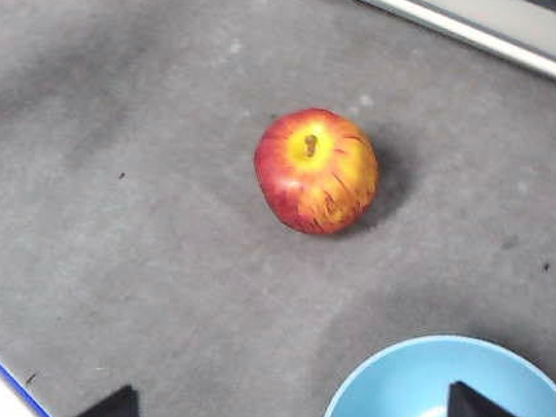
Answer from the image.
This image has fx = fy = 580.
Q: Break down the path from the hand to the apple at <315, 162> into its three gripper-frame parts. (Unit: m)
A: Right by 0.013 m, up by 0.006 m, forward by 0.227 m
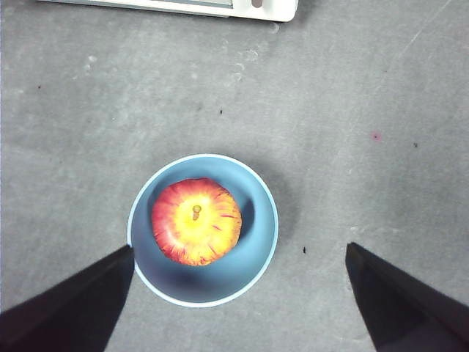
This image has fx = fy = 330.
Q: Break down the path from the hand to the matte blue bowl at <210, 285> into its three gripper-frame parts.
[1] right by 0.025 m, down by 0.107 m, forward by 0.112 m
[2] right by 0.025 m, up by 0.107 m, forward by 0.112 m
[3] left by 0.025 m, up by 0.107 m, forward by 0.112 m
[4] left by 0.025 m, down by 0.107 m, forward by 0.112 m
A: [4]
